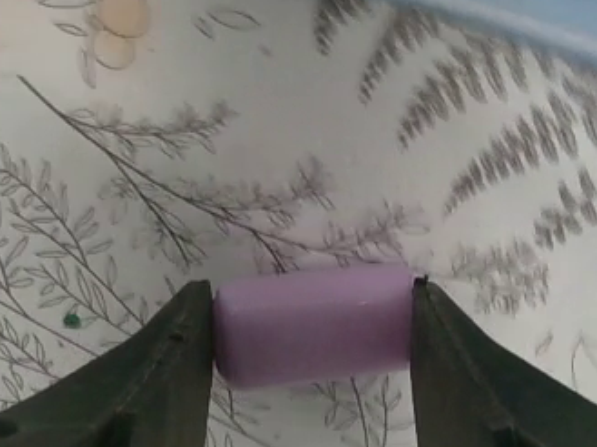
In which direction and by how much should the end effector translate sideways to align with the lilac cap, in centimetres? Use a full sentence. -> I need to move sideways to line up with the lilac cap, and the move is 0.2 cm left.
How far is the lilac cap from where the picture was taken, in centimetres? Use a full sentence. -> The image puts the lilac cap at a depth of 14.1 cm.
